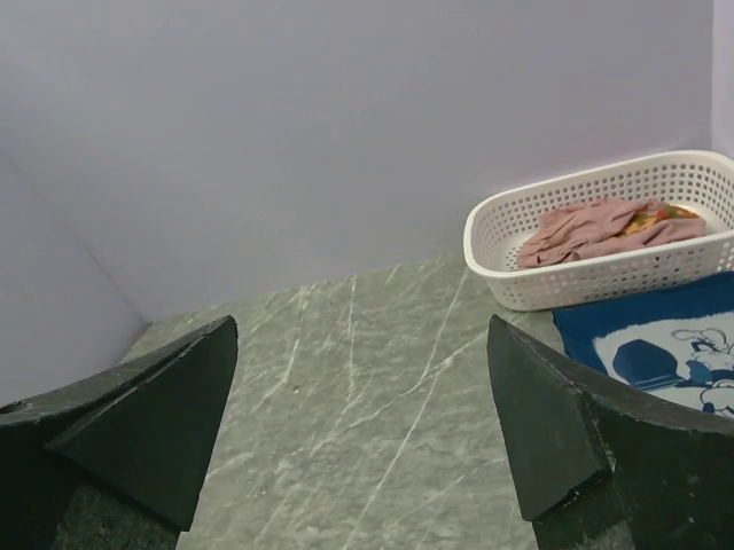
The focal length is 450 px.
Measured from the camera, the surface at (710,103) is 62 centimetres away.
The depth of the surface at (256,442) is 62 centimetres.
The camera sees the surface at (717,329) at a depth of 46 centimetres.
Relative to the camera, the surface at (314,312) sits at a depth of 83 centimetres.
